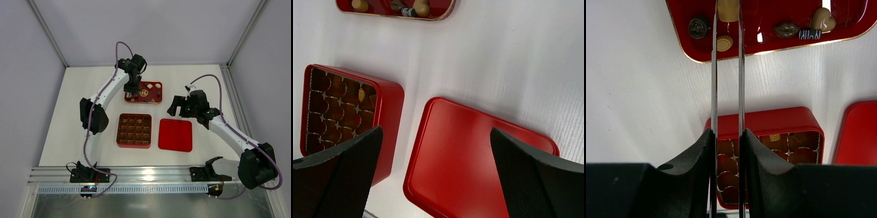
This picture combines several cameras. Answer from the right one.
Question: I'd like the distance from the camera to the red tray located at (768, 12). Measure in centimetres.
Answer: I'd estimate 21.9 centimetres.

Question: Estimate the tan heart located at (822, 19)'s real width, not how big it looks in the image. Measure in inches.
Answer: 1.1 inches

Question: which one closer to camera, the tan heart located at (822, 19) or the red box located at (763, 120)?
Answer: I'd say the tan heart.

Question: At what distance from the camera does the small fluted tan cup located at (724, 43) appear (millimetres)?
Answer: I'd estimate 226 millimetres.

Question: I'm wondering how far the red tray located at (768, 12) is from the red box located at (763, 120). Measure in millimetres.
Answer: Somewhere around 147 millimetres.

